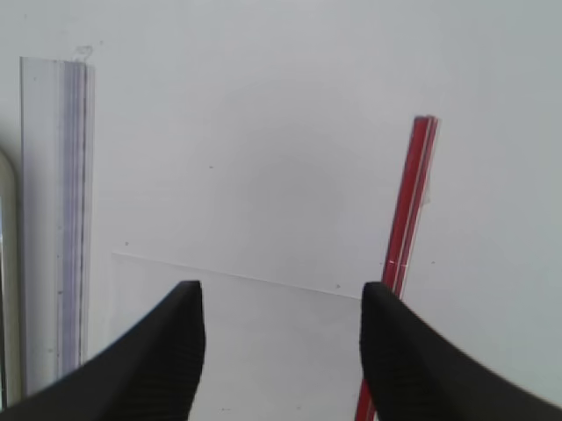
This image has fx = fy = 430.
* **camera range to the spot at (313, 283) (millimeters):** 223
* **the spot at (275, 107) camera depth (millimeters):** 202
* **the spot at (313, 283) ↔ the spot at (275, 107) distance (millimeters):** 92
* **distance from camera to the spot at (502, 129) (millimeters):** 204
* **the spot at (228, 128) z distance from camera (millimeters):** 205
* **the spot at (230, 32) range from camera (millimeters):** 195
* **straight-line distance the spot at (502, 129) to the spot at (230, 32) (millimeters):** 135
